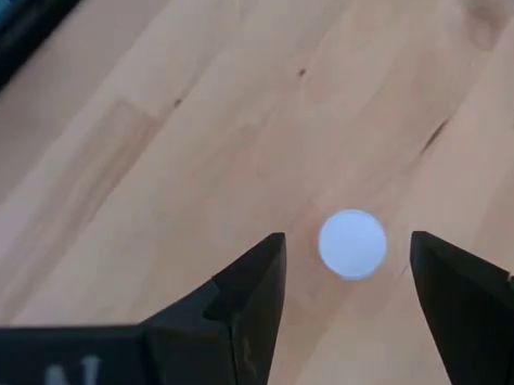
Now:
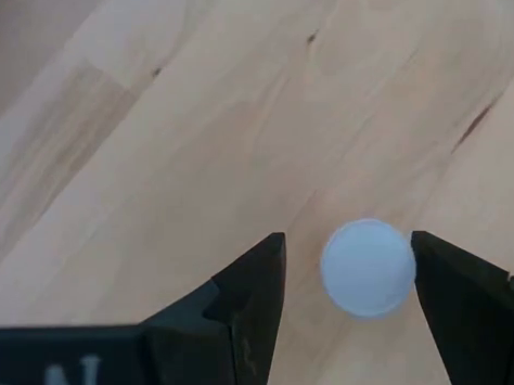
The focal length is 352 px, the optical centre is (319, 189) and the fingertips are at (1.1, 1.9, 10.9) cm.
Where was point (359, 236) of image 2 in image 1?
[347, 222]
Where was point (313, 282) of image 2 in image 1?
[312, 262]
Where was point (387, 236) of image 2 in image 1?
[368, 221]
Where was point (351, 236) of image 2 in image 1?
[341, 222]
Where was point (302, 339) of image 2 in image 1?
[303, 312]
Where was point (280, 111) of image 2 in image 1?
[278, 131]
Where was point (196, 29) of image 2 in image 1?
[209, 67]
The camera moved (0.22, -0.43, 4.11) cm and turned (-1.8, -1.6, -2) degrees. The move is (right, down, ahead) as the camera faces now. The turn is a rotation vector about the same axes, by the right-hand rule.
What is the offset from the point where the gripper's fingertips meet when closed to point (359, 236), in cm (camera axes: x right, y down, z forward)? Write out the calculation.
In image 1: (347, 222)
Lens distortion: small
With the camera's turn undone = (347, 222) rotated by (1.8, 1.6, 2) degrees = (356, 212)
Shift in y = 212 − 236 = -24 px
Pixels from centre = 212 − 189 = 23 px
Depth = (focal length × move down − pixels from centre × move ahead) ÷ shift = (352 × (-0.43) − 23 × 4.11) ÷ (-24) = (-151.36 − 94.53) ÷ (-24) = -245.89 ÷ (-24) = 10.2 cm
Right of the camera = (x − centre x) × depth ÷ focal length = (359 − 319) × 10.2 ÷ 352 = 1.2 cm
Down from the camera = (y − centre y) × depth ÷ focal length = (236 − 189) × 10.2 ÷ 352 = 1.4 cm
Offset = (right, down, depth) − fingertips = (1.2, 1.4, 10.2) − (1.1, 1.9, 10.9) = (0.1, -0.5, -0.7) cm
Is that point where the fingertips would close? yes
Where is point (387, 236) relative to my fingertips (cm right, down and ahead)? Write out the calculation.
In image 1: (368, 221)
Lens distortion: small
With the camera's turn undone = (368, 221) rotated by (1.8, 1.6, 2) degrees = (377, 212)
Shift in y = 212 − 236 = -24 px
Pixels from centre = 212 − 189 = 23 px
Depth = (focal length × move down − pixels from centre × move ahead) ÷ shift = (352 × (-0.43) − 23 × 4.11) ÷ (-24) = (-151.36 − 94.53) ÷ (-24) = -245.89 ÷ (-24) = 10.2 cm
Right of the camera = (x − centre x) × depth ÷ focal length = (387 − 319) × 10.2 ÷ 352 = 2.0 cm
Down from the camera = (y − centre y) × depth ÷ focal length = (236 − 189) × 10.2 ÷ 352 = 1.4 cm
Offset = (right, down, depth) − fingertips = (2.0, 1.4, 10.2) − (1.1, 1.9, 10.9) = (0.9, -0.5, -0.7) cm
Is that point where the fingertips would close? yes
